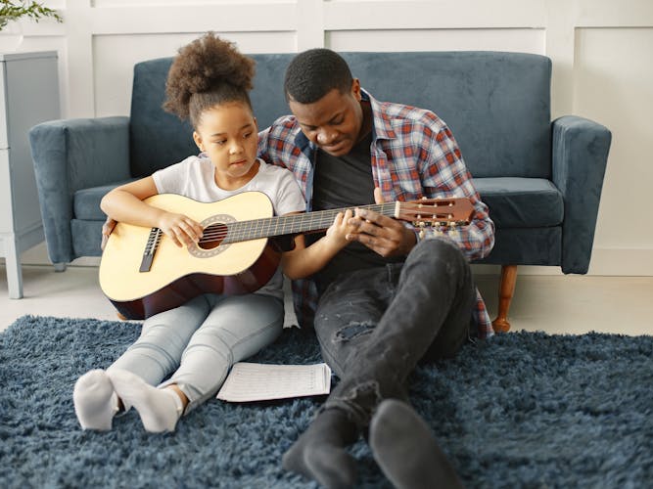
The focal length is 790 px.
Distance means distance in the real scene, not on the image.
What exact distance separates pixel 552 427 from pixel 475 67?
150cm

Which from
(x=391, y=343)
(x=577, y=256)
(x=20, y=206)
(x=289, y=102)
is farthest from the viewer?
(x=20, y=206)

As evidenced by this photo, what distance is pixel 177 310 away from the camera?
1780 mm

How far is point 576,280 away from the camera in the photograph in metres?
2.87

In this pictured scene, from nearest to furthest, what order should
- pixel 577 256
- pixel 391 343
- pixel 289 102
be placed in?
pixel 391 343, pixel 289 102, pixel 577 256

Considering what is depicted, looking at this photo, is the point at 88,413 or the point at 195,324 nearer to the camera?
the point at 88,413

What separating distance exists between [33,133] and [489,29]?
62.2 inches

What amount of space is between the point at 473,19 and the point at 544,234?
0.94 metres

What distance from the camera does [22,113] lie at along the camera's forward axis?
8.65 feet

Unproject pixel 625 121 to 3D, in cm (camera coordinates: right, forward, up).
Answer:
(106, 281, 44)

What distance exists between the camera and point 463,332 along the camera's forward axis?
1643 millimetres

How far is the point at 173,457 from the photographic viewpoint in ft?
4.44

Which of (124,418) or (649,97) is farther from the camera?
(649,97)

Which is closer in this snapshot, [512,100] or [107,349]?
[107,349]

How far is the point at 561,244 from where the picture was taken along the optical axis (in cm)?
224

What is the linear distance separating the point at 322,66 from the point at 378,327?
1.86 ft

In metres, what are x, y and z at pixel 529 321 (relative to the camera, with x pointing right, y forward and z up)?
(0.60, 2.36, -0.23)

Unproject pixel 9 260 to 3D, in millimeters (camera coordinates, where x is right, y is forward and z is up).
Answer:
(-1063, 2622, -54)

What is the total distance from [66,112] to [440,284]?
2.09 meters

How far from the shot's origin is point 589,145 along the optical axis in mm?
2203

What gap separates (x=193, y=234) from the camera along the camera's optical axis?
1744 millimetres

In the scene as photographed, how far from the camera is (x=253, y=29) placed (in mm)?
2863

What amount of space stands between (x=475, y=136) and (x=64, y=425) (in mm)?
1638
